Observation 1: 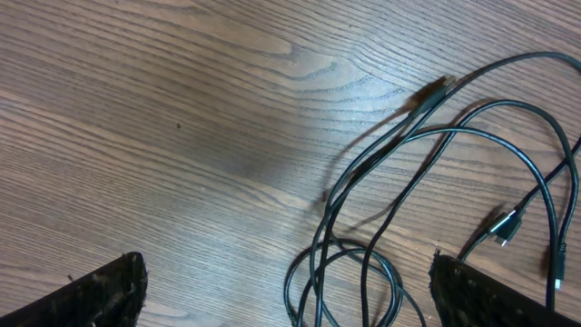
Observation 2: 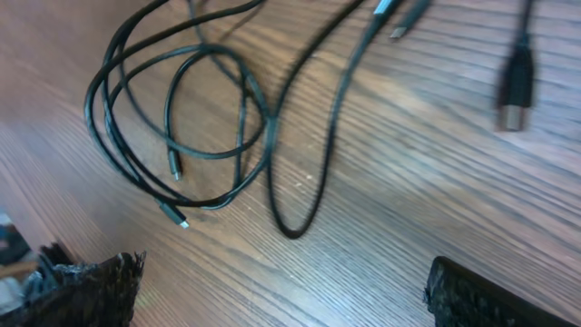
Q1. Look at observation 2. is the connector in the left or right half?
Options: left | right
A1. left

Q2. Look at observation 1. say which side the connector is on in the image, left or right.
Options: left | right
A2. right

